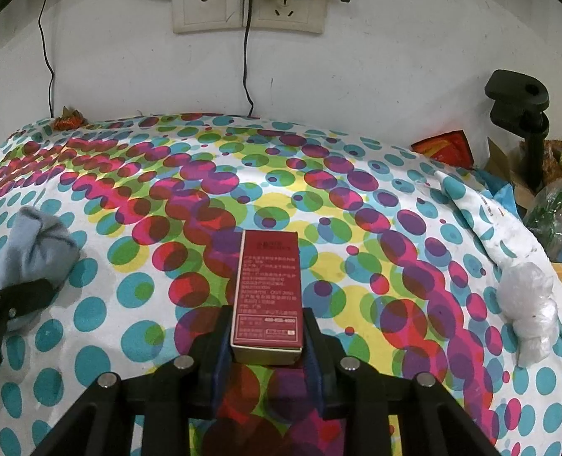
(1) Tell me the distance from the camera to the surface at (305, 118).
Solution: From where the picture was taken, the surface at (305, 118) is about 11.5 inches away.
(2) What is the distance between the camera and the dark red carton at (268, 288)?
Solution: The camera is separated from the dark red carton at (268, 288) by 4.2 inches.
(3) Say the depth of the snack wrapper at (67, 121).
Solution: By my estimate, the snack wrapper at (67, 121) is 11.3 inches from the camera.
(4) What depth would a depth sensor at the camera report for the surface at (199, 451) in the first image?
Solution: The z-distance from the camera to the surface at (199, 451) in the first image is 3.0 inches.
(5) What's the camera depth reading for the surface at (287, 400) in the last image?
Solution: The surface at (287, 400) in the last image is at a depth of 3.9 inches.
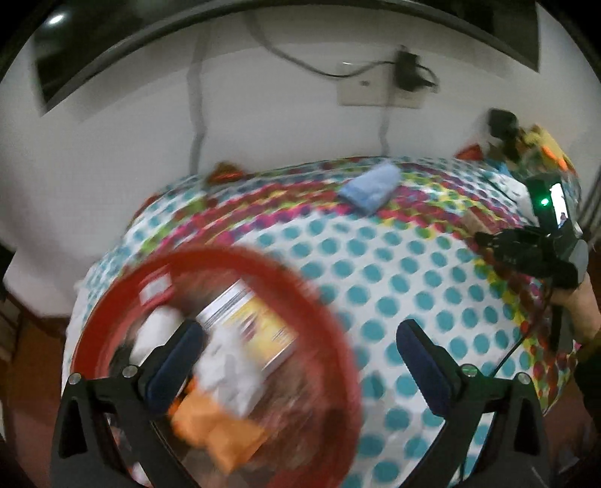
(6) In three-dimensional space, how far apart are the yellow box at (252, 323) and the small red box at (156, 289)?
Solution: Going straight from the yellow box at (252, 323) to the small red box at (156, 289) covers 4.5 inches.
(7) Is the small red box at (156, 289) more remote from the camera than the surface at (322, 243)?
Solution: no
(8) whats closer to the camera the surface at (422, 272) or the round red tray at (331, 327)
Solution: Measured from the camera, the closer of the surface at (422, 272) and the round red tray at (331, 327) is the round red tray at (331, 327).
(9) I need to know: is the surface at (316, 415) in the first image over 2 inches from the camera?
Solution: yes
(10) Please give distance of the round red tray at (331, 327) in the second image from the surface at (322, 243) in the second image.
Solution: distance from the round red tray at (331, 327) in the second image to the surface at (322, 243) in the second image is roughly 5.2 inches
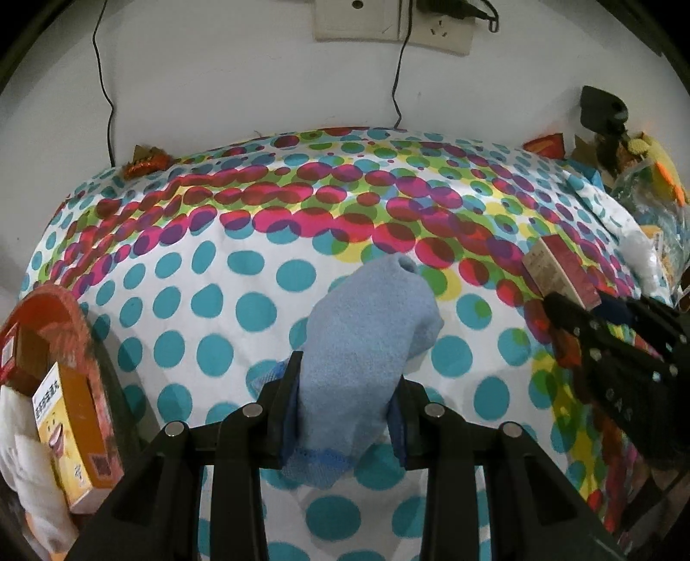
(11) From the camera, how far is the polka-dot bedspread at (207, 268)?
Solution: Looking through the camera, the polka-dot bedspread at (207, 268) is about 6.3 inches away.
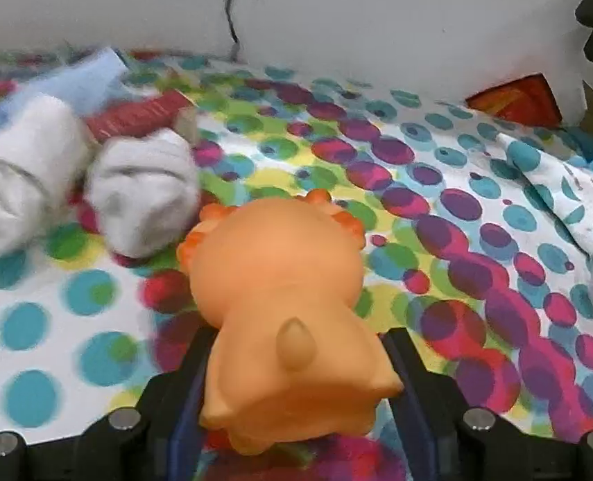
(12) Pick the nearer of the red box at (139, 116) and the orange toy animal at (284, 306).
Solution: From the camera's viewpoint, the closer of the red box at (139, 116) and the orange toy animal at (284, 306) is the orange toy animal.
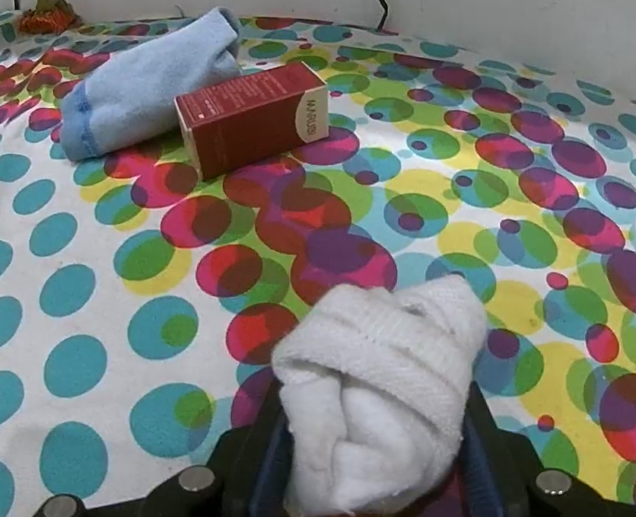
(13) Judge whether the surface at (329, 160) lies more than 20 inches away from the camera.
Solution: no
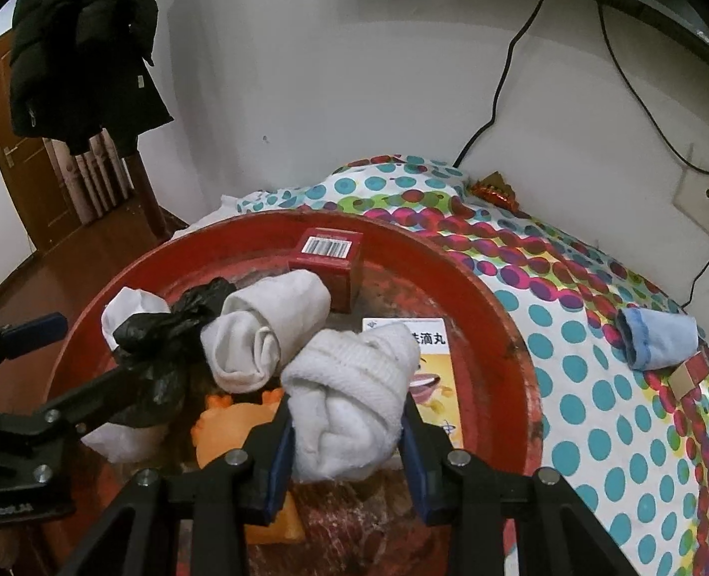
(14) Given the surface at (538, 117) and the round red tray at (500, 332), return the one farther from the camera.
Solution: Depth comparison of the surface at (538, 117) and the round red tray at (500, 332): the farther is the surface at (538, 117).
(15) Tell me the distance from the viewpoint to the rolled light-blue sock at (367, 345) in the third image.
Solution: The z-distance from the camera to the rolled light-blue sock at (367, 345) in the third image is 3.7 inches.
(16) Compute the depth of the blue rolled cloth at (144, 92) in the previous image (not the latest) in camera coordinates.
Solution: From the lens, the blue rolled cloth at (144, 92) in the previous image (not the latest) is about 7.7 inches away.
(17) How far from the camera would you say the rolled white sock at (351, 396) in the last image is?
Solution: The distance from the camera to the rolled white sock at (351, 396) in the last image is 3.7 inches.
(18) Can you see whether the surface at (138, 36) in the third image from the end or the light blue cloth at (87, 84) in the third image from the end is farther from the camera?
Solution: Seen from the camera, of the surface at (138, 36) in the third image from the end and the light blue cloth at (87, 84) in the third image from the end the further one is the surface at (138, 36) in the third image from the end.
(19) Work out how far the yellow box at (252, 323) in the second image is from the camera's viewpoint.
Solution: The depth of the yellow box at (252, 323) in the second image is 7.8 inches.
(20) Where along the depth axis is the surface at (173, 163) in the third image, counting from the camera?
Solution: The camera depth at the surface at (173, 163) in the third image is 9.8 inches.
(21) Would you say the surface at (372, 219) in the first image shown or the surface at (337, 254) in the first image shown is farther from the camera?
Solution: As for the surface at (372, 219) in the first image shown and the surface at (337, 254) in the first image shown, the farther away is the surface at (372, 219) in the first image shown.
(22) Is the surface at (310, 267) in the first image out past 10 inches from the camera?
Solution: no
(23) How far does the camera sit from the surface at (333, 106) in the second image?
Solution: The surface at (333, 106) in the second image sits 13.7 inches from the camera.
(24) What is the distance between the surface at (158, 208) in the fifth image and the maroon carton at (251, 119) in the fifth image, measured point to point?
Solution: Measured point to point, the surface at (158, 208) in the fifth image and the maroon carton at (251, 119) in the fifth image are 2.1 inches apart.
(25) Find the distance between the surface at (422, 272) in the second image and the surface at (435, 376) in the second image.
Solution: Measured point to point, the surface at (422, 272) in the second image and the surface at (435, 376) in the second image are 8.4 inches apart.
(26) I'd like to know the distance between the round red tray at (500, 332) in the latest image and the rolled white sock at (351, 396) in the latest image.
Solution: The 3D distance between the round red tray at (500, 332) in the latest image and the rolled white sock at (351, 396) in the latest image comes to 4.7 inches.
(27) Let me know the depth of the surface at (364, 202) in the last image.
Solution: The z-distance from the camera to the surface at (364, 202) in the last image is 13.6 inches.
